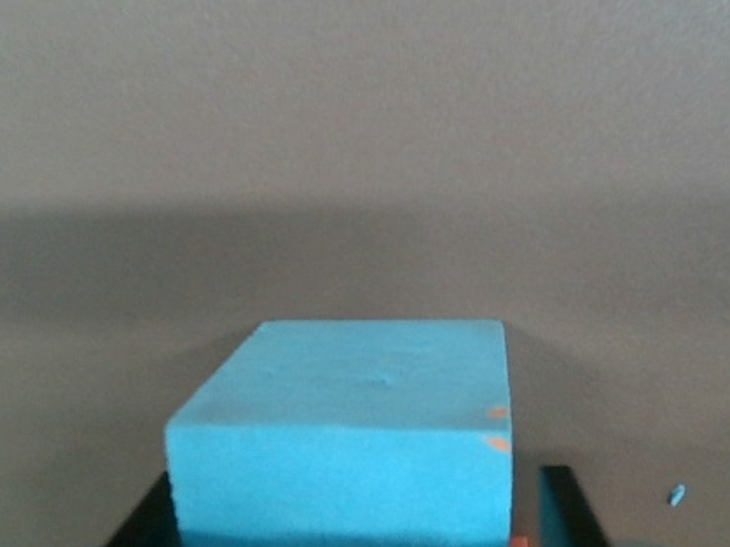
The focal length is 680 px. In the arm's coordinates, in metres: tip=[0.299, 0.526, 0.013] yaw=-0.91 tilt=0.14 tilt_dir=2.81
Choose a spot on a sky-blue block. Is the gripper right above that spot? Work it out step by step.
Sky-blue block: at (348, 498)
Spot straight below the gripper: (370, 484)
Gap right in the image: about 0.004 m
Gap up in the image: about 0.021 m (as if seen from straight overhead; perspective puts the point's pixel below the landing spot)
Image right, in the arm's axes = (cos(yaw), sin(yaw)) = (cos(-0.91), sin(-0.91)) = (0.614, -0.790)
Image up, in the arm's axes = (-sin(yaw), cos(yaw)) = (0.790, 0.614)
Move = gap right * image right + gap up * image up = 0.004 * (0.614, -0.790) + 0.021 * (0.790, 0.614) = (0.019, 0.010) m
New position = tip + move = (0.299, 0.526) + (0.019, 0.010) = (0.318, 0.536) m
Distance to move = sqrt(0.019^2 + 0.010^2) = 0.021 m
Lined up (within 0.02 m)? 0.021 >= 0.02, so no
